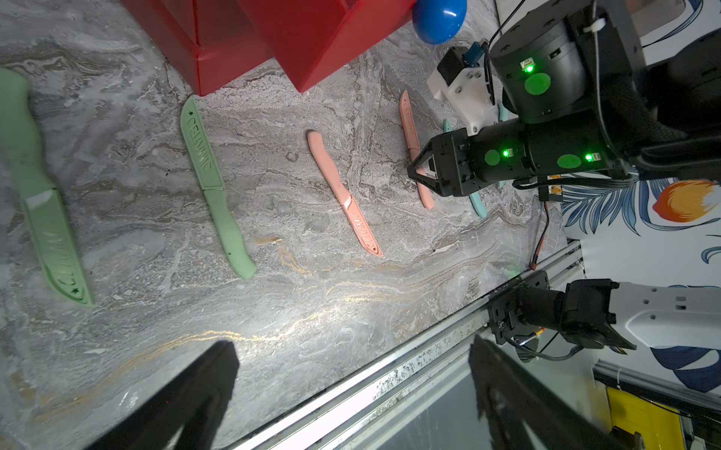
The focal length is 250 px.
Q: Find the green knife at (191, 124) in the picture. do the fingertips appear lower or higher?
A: lower
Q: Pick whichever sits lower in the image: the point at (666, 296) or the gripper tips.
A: the gripper tips
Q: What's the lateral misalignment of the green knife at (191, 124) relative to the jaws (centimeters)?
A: left 15.3 centimeters
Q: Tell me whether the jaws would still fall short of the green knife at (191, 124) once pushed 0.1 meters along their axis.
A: yep
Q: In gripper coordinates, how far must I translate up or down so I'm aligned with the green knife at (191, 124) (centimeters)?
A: up 5.1 centimeters
